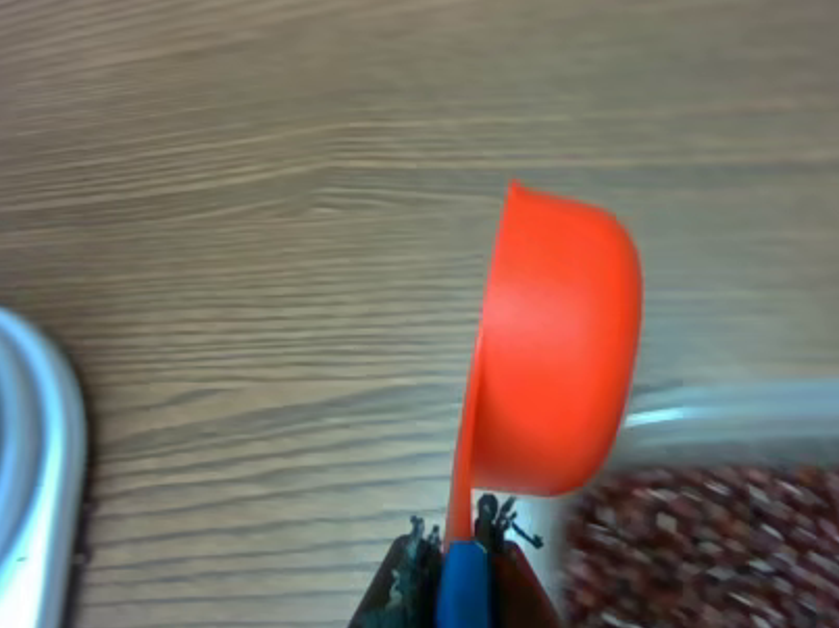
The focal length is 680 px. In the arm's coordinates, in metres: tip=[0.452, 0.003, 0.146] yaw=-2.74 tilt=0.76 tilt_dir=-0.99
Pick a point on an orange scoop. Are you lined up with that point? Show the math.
Orange scoop: pixel (558, 325)
Going straight down, the gripper lands at: (550, 556)
Error right in the picture: about 0.012 m
Error up in the picture: about 0.037 m
Picture right, in the arm's axes = (cos(yaw), sin(yaw)) = (cos(-2.74), sin(-2.74)) = (-0.920, -0.391)
Picture up, in the arm's axes = (-sin(yaw), cos(yaw)) = (0.391, -0.920)
Move = error right * picture right + error up * picture up = 0.012 * (-0.920, -0.391) + 0.037 * (0.391, -0.920) = (0.003, -0.039) m
New position = tip + move = (0.452, 0.003) + (0.003, -0.039) = (0.455, -0.036) m
Length of the move = sqrt(0.003^2 + (-0.039)^2) = 0.039 m
Lined up (within 0.02 m)? 0.039 >= 0.02, so no
